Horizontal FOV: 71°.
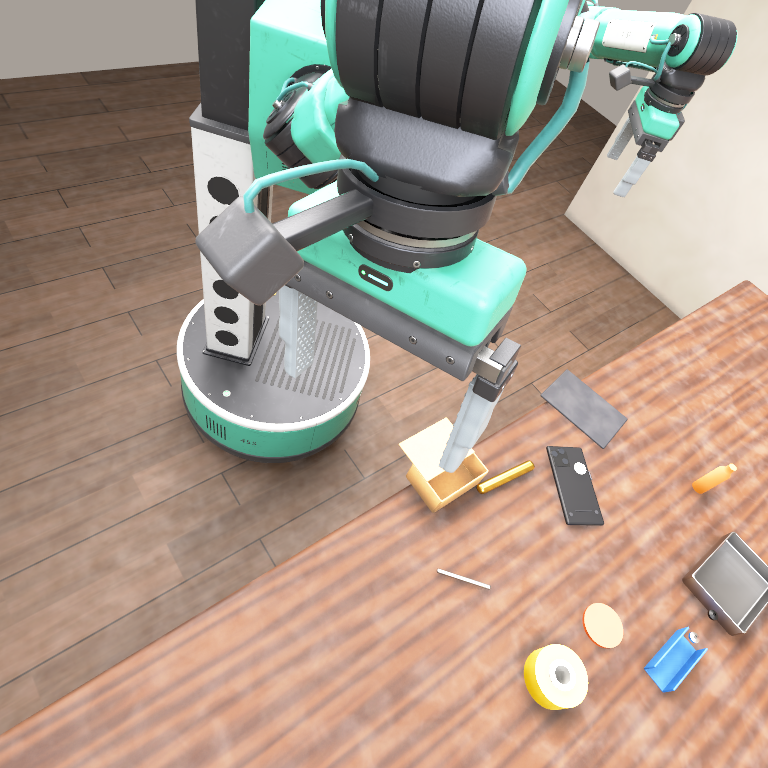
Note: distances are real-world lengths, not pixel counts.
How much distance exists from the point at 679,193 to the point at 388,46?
8.713 ft

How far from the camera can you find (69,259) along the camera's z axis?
197.0cm

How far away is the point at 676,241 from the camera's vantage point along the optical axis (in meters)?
2.451

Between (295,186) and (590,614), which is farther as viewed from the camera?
(295,186)

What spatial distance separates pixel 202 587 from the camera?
1.441 metres

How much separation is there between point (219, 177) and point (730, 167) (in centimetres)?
210.9

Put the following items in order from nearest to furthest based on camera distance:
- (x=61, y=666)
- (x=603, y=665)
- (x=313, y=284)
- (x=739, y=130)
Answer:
(x=313, y=284) → (x=603, y=665) → (x=61, y=666) → (x=739, y=130)

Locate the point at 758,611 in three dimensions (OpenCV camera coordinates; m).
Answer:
(0.627, 0.381, 0.892)

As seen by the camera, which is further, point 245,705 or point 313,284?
point 245,705

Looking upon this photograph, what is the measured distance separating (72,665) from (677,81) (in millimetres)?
1713

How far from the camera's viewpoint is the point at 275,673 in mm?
711

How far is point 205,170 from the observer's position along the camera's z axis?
3.493 ft

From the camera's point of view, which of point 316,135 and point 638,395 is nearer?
point 316,135

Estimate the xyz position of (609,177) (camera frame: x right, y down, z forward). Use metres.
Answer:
(1.096, -1.003, 2.588)

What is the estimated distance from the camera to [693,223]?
2362mm

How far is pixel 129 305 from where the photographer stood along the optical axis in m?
1.912

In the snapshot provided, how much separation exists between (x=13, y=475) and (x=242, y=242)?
1686mm

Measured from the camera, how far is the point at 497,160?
0.657 ft

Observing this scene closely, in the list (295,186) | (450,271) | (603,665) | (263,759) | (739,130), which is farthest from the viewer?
(739,130)

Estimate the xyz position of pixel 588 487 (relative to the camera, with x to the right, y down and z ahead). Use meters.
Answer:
(0.376, 0.190, 0.980)

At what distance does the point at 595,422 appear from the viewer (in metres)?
1.077

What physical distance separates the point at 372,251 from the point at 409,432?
1.657 meters

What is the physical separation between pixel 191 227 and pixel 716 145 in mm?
2179
